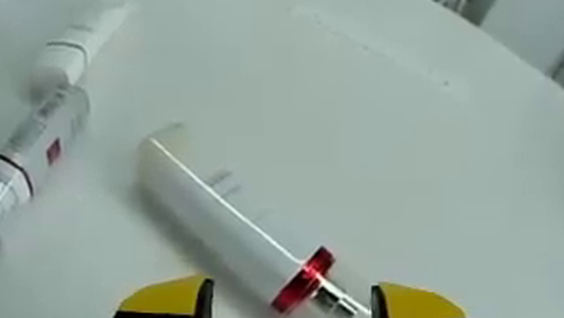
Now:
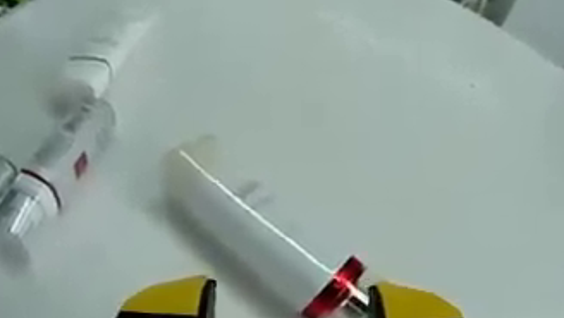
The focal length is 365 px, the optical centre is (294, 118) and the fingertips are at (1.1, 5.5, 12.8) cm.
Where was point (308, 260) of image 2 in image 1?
[278, 251]
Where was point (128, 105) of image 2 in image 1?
[102, 92]
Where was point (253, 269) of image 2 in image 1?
[223, 258]
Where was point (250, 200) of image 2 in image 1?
[220, 189]
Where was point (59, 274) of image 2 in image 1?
[31, 260]
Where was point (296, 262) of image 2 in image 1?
[266, 252]
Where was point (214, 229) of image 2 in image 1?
[184, 218]
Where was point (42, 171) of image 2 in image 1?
[15, 156]
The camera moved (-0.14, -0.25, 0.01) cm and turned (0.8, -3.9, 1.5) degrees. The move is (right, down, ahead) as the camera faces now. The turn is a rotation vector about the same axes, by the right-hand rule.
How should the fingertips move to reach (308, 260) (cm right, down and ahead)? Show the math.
Same point in image 1: (278, 251)
Lens distortion: small
Corrected for the turn = (278, 251) rotated by (-0.8, 3.9, -1.5) degrees = (306, 257)
Disparity in y = 257 - 260 = -3 px, too small to triangulate
Depth: about 17.7 cm
Right of the camera: about 0.7 cm
Down from the camera: about 7.3 cm
Offset = (right, down, depth) - fingertips = (0.7, 7.3, 17.7) - (1.1, 5.5, 12.8) = (-0.4, 1.8, 4.9) cm
Would closing now pinch that exact spot? no
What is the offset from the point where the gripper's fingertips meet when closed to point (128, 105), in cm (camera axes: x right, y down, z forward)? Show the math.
Same point in image 1: (102, 92)
Lens distortion: too large to triangulate
Depth: about 27.7 cm
Right of the camera: about -13.7 cm
Down from the camera: about -1.0 cm
Offset = (right, down, depth) - fingertips = (-13.7, -1.0, 27.7) - (1.1, 5.5, 12.8) = (-14.8, -6.5, 14.9) cm
Would closing now pinch that exact spot? no
